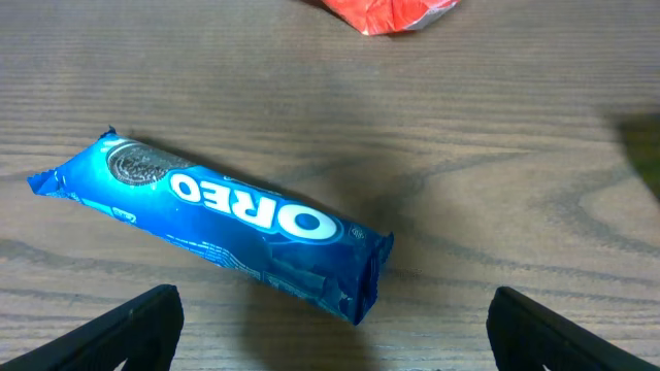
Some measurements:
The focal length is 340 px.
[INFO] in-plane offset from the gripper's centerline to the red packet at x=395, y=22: 44 mm right and 73 mm up.
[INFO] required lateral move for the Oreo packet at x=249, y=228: Left.
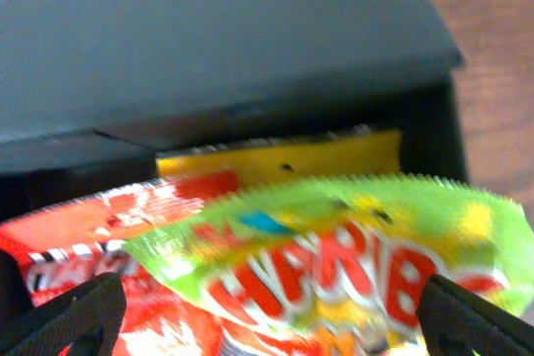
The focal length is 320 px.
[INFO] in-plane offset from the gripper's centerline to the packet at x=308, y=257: 13 mm right and 7 mm up.
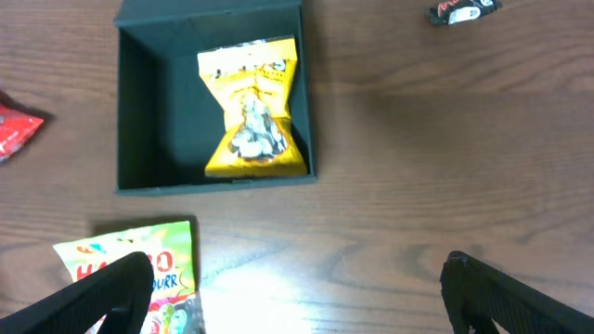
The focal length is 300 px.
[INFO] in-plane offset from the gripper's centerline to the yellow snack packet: 54 mm left and 30 mm up.
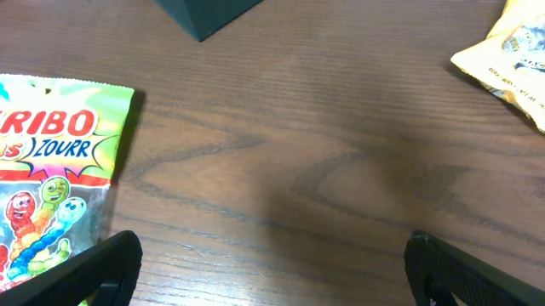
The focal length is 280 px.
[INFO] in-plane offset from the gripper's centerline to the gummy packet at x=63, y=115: 161 mm left and 9 mm up.
